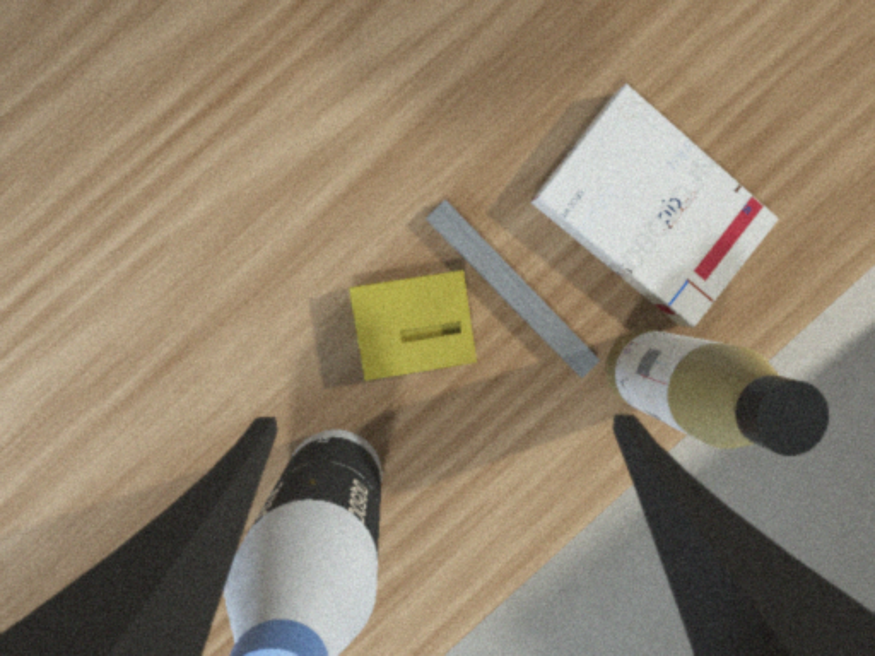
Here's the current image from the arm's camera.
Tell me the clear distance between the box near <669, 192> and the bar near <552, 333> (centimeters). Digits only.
3.6
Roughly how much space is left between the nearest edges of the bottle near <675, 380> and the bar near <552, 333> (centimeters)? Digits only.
0.7
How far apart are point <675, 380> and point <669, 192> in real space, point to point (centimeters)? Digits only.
11.9
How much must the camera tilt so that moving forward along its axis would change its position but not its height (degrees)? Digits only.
83
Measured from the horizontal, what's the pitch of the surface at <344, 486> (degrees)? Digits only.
90
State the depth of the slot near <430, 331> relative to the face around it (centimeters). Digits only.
0.6
